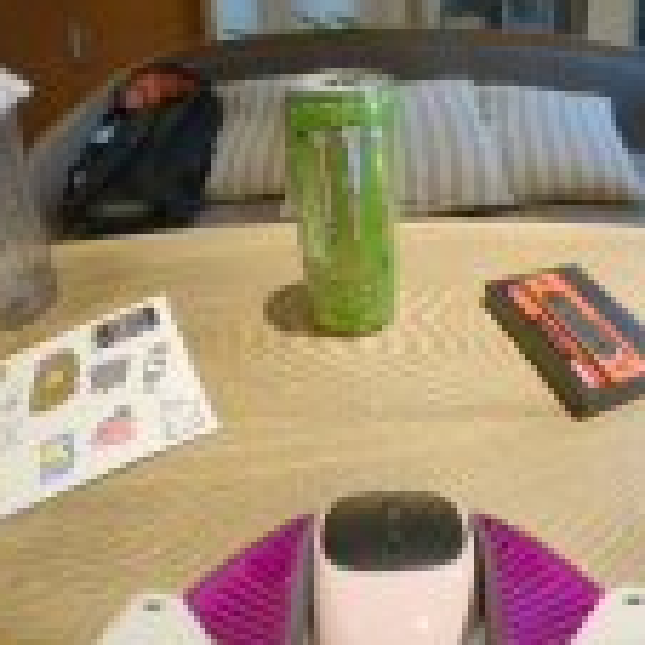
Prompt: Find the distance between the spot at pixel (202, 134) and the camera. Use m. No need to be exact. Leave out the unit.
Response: 1.12

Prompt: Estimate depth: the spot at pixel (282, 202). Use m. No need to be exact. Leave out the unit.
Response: 1.03

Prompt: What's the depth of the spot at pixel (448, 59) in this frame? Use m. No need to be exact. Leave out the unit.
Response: 1.12

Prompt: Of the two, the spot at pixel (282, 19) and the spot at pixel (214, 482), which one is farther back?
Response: spot at pixel (282, 19)

